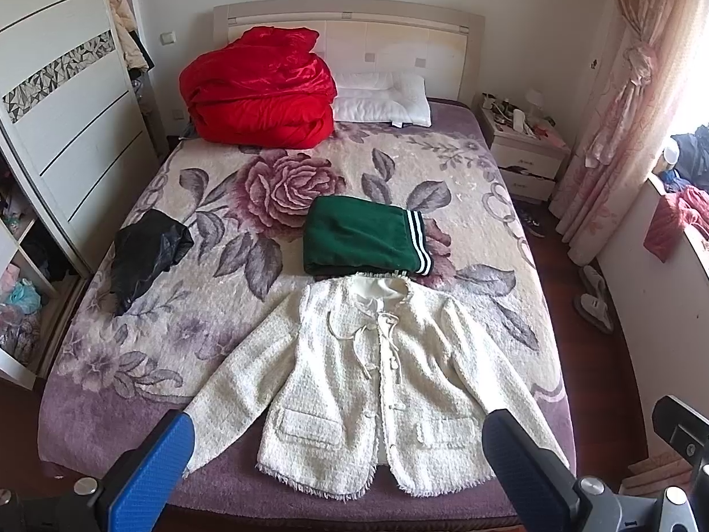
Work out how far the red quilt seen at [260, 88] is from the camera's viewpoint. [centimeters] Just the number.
102.4
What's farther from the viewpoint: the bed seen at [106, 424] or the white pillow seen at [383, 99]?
white pillow
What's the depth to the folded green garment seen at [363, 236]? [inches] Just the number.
34.1
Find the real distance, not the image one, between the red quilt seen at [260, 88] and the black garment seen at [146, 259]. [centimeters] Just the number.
70.5
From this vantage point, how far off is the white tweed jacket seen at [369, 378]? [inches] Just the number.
28.1
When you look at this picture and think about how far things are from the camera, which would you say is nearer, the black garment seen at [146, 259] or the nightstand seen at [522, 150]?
black garment
